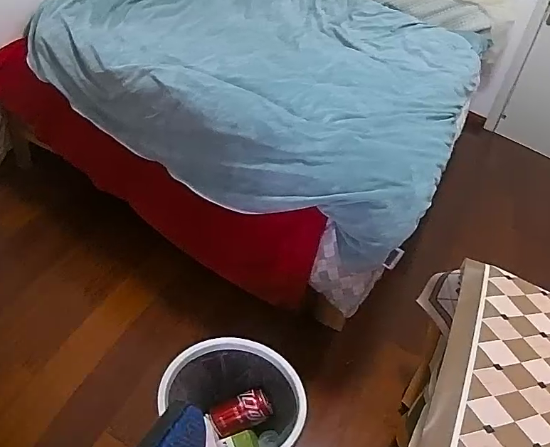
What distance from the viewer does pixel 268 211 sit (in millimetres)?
893

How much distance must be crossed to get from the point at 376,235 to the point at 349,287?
0.188 m

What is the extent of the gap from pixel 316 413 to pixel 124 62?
976 mm

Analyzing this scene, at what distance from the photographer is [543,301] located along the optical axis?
70.1 cm

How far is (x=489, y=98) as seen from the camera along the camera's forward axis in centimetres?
249.9

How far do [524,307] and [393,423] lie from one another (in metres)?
0.450

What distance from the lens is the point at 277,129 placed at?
849 millimetres

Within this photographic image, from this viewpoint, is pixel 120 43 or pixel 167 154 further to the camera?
pixel 120 43

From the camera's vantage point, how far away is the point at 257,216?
3.207 feet

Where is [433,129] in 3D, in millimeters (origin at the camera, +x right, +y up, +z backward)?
(370, 232, -984)

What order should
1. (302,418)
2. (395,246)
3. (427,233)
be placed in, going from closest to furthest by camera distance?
(302,418) < (395,246) < (427,233)

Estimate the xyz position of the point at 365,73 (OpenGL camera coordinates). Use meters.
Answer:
(0.239, 0.433, -1.183)

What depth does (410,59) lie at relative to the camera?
1482mm

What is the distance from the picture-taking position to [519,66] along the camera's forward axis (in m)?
2.299

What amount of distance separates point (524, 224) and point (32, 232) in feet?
6.465

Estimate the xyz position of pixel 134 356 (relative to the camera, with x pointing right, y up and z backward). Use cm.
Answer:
(-36.2, -31.3, -101.2)

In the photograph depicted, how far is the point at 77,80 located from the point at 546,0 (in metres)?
2.495

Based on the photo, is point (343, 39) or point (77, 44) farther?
point (343, 39)

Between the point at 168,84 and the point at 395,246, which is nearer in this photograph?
the point at 395,246

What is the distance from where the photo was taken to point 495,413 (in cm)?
50.5

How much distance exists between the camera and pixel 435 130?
99.1 centimetres

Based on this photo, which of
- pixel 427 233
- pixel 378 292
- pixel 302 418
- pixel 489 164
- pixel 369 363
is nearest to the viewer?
pixel 302 418

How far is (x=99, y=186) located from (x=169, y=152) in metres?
0.375
